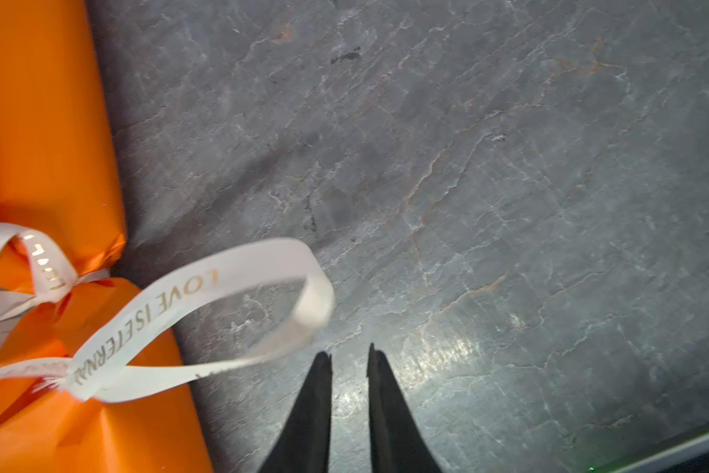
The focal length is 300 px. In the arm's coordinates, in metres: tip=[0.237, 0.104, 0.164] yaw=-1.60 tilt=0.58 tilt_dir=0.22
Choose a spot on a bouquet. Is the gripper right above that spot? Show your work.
Bouquet: at (12, 103)
Where the gripper would land: (376, 281)
Gap right in the image ≈ -0.259 m
Gap up in the image ≈ 0.127 m
Image right, in the arm's axes = (cos(yaw), sin(yaw)) = (cos(-1.60), sin(-1.60)) = (-0.029, -1.000)
Image up, in the arm's axes = (-sin(yaw), cos(yaw)) = (1.000, -0.029)
Move = gap right × image right + gap up × image up = -0.259 × (-0.029, -1.000) + 0.127 × (1.000, -0.029) = (0.135, 0.255) m
New position = tip + move = (0.237, 0.104) + (0.135, 0.255) = (0.372, 0.359) m
Length of the move = √(0.135² + 0.255²) = 0.289 m
Lined up (within 0.02 m)? 0.289 ≥ 0.02, so no
